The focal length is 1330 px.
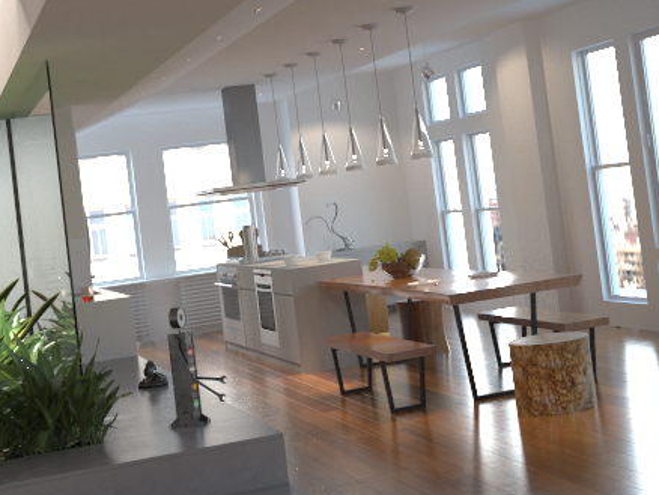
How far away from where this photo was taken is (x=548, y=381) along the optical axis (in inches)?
296

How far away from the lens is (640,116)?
33.6ft

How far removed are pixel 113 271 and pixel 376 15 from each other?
7217mm

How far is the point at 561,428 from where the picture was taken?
7.14m

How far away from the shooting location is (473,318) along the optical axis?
1317 cm

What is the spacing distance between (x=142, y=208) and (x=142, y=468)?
9622mm

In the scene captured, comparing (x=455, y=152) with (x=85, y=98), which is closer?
(x=85, y=98)

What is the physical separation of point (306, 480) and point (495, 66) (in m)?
6.55

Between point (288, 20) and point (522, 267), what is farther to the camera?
point (522, 267)

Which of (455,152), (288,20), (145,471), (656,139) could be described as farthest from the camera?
(455,152)

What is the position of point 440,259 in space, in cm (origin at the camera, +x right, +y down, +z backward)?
(123, 13, -1481)

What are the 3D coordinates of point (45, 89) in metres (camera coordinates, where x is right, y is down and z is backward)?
(-1.52, -0.85, -7.21)

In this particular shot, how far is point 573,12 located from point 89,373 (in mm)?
6172

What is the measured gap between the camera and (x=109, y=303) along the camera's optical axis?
33.0 feet

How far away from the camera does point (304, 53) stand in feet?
34.9

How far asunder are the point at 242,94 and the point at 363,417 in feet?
17.3

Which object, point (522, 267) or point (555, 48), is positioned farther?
point (522, 267)

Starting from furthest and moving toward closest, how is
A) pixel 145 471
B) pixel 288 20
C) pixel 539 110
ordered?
pixel 539 110 > pixel 288 20 > pixel 145 471

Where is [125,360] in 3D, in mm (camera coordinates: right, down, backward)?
(-1468, 804, -9882)

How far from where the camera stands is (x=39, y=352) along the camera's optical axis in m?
6.39

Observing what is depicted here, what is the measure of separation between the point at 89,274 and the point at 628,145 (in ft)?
16.8

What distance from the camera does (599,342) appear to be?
33.6ft

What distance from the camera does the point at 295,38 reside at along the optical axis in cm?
955
